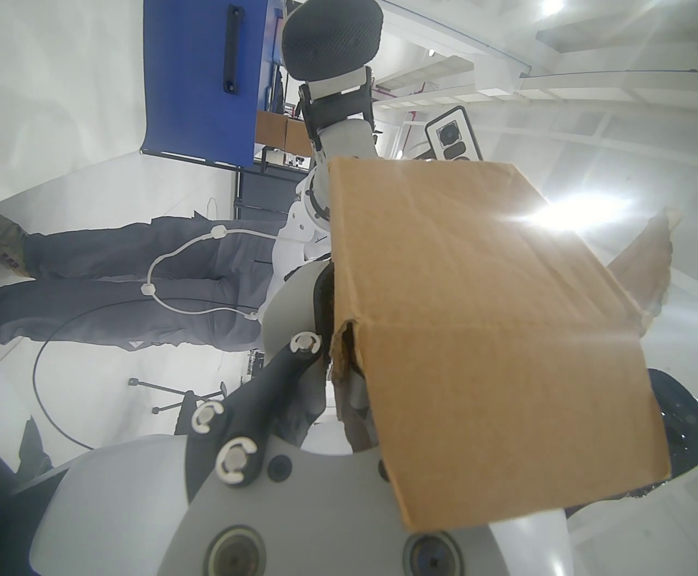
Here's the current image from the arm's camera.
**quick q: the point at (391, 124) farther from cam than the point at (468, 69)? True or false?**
True.

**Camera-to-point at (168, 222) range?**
0.832 m.

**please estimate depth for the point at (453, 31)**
4.417 m.

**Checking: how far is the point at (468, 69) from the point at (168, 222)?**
7.087 m.

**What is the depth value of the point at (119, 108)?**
0.354 m.

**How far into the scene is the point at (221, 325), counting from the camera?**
0.716 m.

